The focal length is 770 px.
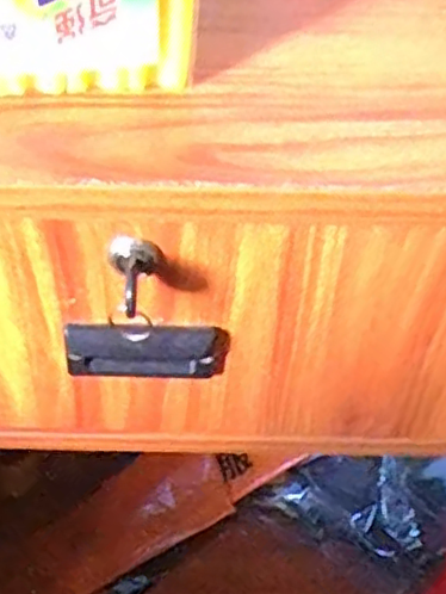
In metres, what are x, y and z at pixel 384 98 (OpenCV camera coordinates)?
(0.074, -0.091, 0.374)

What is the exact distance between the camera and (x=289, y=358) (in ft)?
1.37

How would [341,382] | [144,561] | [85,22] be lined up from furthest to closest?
[144,561] > [341,382] > [85,22]

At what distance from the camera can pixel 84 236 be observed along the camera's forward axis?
13.53 inches

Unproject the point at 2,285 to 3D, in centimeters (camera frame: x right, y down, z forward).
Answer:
(-10.8, -0.6, 36.8)

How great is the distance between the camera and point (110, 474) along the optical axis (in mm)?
884

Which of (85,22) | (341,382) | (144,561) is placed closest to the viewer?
(85,22)

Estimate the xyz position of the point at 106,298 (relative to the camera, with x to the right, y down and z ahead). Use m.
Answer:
(-0.057, 0.001, 0.376)

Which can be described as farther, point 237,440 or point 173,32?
point 237,440

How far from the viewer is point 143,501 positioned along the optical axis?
0.88 m

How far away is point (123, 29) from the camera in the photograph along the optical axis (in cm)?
33.9

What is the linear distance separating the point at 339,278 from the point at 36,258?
0.14 metres

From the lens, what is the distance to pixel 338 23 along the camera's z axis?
0.41 metres

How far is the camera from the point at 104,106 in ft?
1.17

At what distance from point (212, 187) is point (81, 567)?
0.67 metres

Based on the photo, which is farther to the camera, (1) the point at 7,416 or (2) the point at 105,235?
(1) the point at 7,416

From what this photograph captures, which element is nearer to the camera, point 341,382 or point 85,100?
point 85,100

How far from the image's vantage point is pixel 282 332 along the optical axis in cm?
40.2

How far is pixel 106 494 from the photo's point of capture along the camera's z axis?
879mm

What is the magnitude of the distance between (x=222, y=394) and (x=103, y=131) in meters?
0.17

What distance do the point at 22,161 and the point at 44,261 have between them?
0.160 ft

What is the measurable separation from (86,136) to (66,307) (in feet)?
0.28

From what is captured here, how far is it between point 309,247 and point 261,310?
0.05 m
